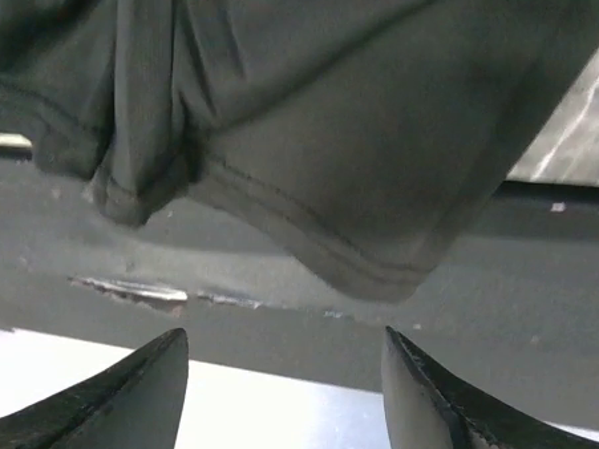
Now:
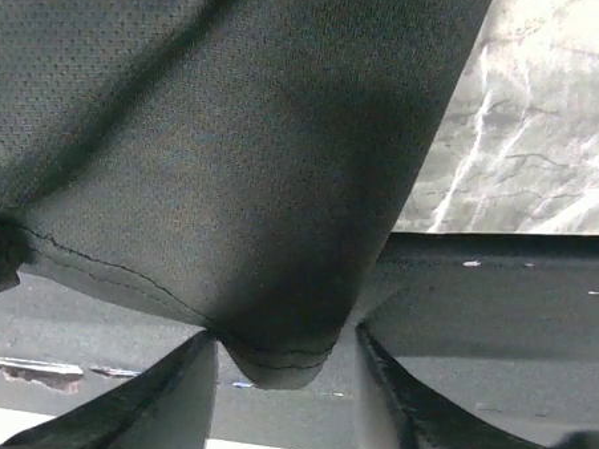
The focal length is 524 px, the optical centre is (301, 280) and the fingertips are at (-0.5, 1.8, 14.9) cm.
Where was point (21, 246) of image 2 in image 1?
[198, 167]
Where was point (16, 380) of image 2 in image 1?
[123, 302]
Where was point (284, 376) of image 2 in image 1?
[393, 291]
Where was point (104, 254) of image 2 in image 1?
[266, 176]
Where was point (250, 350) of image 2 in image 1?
[371, 265]
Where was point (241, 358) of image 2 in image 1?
[358, 273]
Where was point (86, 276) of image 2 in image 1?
[241, 196]
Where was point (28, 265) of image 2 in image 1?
[193, 184]
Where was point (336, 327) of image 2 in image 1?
[441, 251]
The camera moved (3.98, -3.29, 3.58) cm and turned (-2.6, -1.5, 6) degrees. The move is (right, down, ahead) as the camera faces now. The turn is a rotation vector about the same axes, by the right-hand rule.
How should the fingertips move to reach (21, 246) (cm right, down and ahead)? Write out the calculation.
Same point in image 1: (198, 167)
Lens distortion: small
With the camera's turn undone = (198, 167) rotated by (2.6, 1.5, -6) degrees = (199, 153)
Shift in x = 199 − 21 = 178 px
Pixels from centre = 199 − 301 = -102 px
Depth = (focal length × move right − pixels from centre × move ahead) / shift = (524 × 3.98 − (-102) × 3.58) / 178 = (2085.52 − (-365.16)) / 178 = 2450.68 / 178 = 13.8 cm
Right of the camera = (x − centre x) × depth / focal length = (21 − 301) × 13.8 / 524 = -7.4 cm
Down from the camera = (y − centre y) × depth / focal length = (246 − 280) × 13.8 / 524 = -0.9 cm
From the fingertips = (right, down, depth) − fingertips = (-7.4, -0.9, 13.8) − (-0.5, 1.8, 14.9) = (-6.9, -2.7, -1.1) cm
Between the fingers? no
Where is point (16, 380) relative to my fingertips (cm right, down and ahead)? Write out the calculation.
Same point in image 1: (123, 302)
Lens distortion: small
With the camera's turn undone = (123, 302) rotated by (2.6, 1.5, -6) degrees = (140, 296)
Shift in x = 140 − 16 = 124 px
Pixels from centre = 140 − 301 = -161 px
Depth = (focal length × move right − pixels from centre × move ahead) / shift = (524 × 3.98 − (-161) × 3.58) / 124 = (2085.52 − (-576.38)) / 124 = 2661.9 / 124 = 21.5 cm
Right of the camera = (x − centre x) × depth / focal length = (16 − 301) × 21.5 / 524 = -11.7 cm
Down from the camera = (y − centre y) × depth / focal length = (380 − 280) × 21.5 / 524 = 4.1 cm
From the fingertips = (right, down, depth) − fingertips = (-11.7, 4.1, 21.5) − (-0.5, 1.8, 14.9) = (-11.2, 2.3, 6.6) cm
Between the fingers? no
